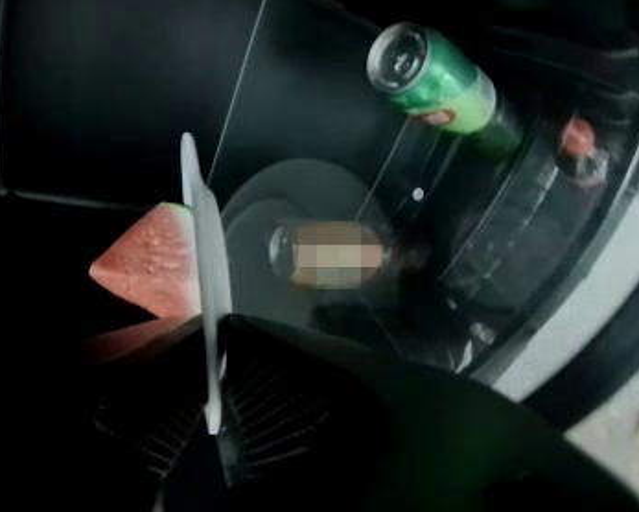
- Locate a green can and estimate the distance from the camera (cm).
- <433, 81>, 17.4 cm
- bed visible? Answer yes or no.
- no
